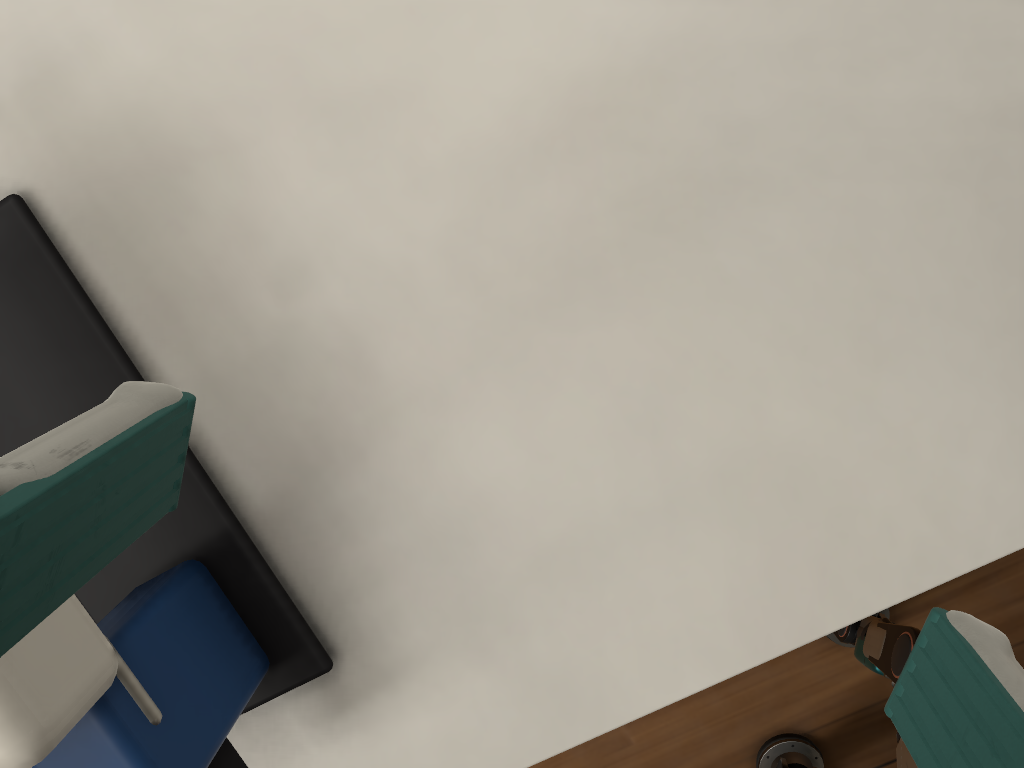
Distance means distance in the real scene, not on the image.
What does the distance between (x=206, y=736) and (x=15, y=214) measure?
0.630 feet

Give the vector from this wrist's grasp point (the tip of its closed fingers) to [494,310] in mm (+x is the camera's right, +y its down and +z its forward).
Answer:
(-13, -59, 141)

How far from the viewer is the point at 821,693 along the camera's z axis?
1285mm

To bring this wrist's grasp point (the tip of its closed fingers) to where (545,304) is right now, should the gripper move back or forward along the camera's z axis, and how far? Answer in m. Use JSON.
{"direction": "forward", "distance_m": 0.139}

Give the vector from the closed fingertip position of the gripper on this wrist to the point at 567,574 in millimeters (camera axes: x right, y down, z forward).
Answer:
(14, 40, 165)

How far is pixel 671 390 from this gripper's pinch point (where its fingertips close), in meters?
0.155

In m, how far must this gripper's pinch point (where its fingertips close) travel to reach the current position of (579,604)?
0.177

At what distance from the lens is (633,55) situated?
11.24 inches

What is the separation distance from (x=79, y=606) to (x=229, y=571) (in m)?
0.079

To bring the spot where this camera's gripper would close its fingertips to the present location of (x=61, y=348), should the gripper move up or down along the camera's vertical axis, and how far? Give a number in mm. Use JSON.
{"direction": "up", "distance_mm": 46}

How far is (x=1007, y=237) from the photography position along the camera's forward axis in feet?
0.957

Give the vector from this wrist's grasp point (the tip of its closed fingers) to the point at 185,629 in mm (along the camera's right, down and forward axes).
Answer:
(-122, 54, 138)

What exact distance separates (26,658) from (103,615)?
0.386ft

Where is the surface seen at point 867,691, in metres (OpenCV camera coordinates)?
(0.519, 0.449, 1.279)

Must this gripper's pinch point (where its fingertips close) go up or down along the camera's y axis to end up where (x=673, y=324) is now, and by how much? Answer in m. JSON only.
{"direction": "up", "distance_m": 0.054}

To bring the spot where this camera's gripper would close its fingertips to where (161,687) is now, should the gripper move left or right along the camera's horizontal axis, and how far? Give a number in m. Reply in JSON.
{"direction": "left", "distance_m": 0.120}

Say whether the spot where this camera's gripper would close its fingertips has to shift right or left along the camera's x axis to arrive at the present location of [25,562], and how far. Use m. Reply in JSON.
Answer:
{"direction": "left", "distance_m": 0.073}

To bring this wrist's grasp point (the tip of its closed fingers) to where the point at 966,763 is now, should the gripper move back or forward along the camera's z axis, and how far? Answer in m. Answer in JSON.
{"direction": "back", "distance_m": 0.027}

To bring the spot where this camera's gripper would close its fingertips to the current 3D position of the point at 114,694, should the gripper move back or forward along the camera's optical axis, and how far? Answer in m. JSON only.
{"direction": "forward", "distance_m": 0.095}

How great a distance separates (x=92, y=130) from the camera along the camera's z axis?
0.304m
